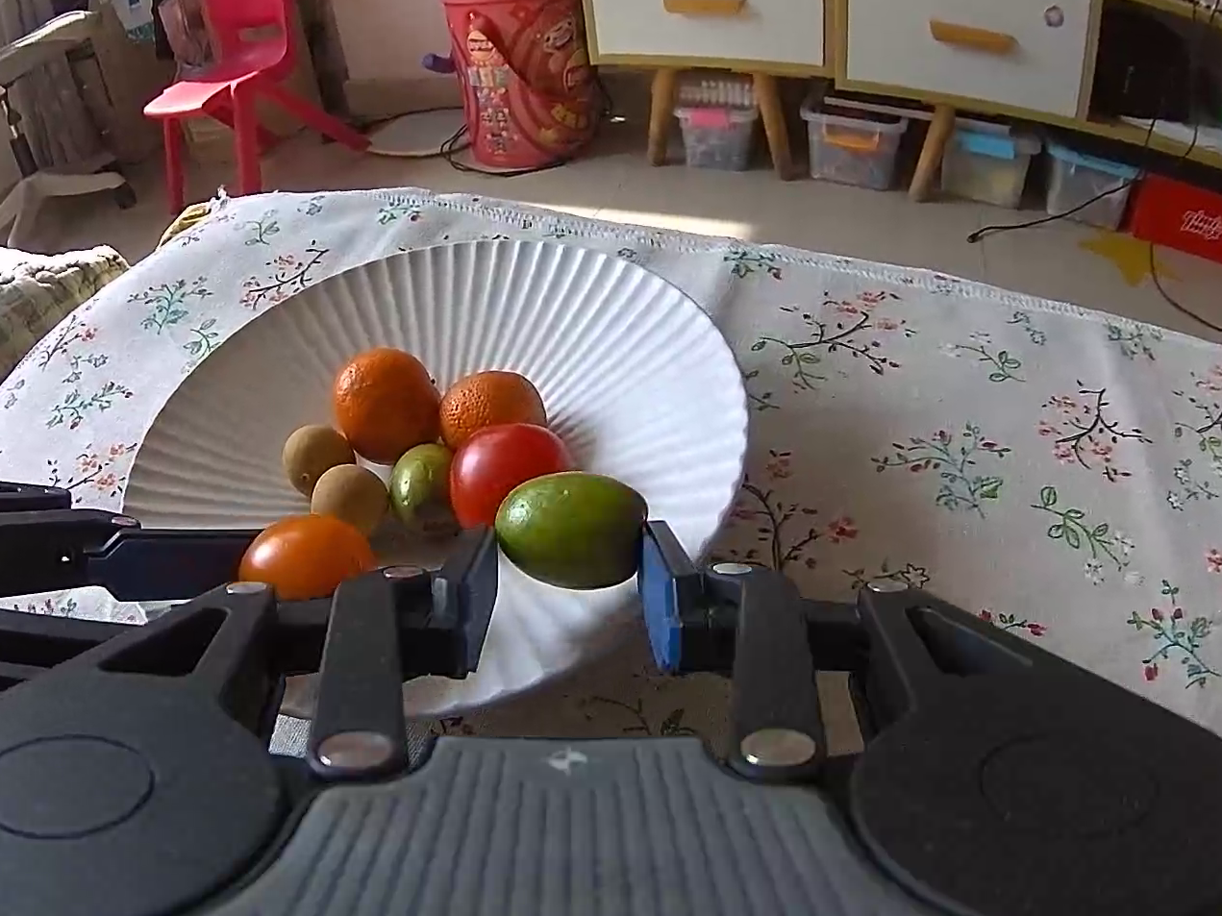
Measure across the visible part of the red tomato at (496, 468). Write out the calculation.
Real span ≈ 3.5 cm
Endpoints: (451, 500), (552, 431)
Apparent span = √((552 - 451)² + (500 - 431)²) = 122 px
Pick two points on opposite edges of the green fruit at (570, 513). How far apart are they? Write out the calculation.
Real span ≈ 2.3 cm
Endpoints: (559, 585), (578, 472)
Apparent span = √((578 - 559)² + (585 - 472)²) = 115 px
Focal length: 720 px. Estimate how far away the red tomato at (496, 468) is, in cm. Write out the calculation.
Distance = focal length · real span / apparent span = 720 · 3.5 / 122 = 20.7 cm
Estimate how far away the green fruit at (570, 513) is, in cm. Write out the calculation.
Distance = focal length · real span / apparent span = 720 · 2.3 / 115 = 14.4 cm
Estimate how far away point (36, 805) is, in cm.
3.8
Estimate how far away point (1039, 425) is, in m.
0.238
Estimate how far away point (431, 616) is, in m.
0.095
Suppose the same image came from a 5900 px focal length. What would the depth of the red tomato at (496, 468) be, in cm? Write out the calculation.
Distance = focal length · real span / apparent span = 5900 · 3.5 / 122 = 169.3 cm
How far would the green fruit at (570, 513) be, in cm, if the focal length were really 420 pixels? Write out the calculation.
Distance = focal length · real span / apparent span = 420 · 2.3 / 115 = 8.4 cm
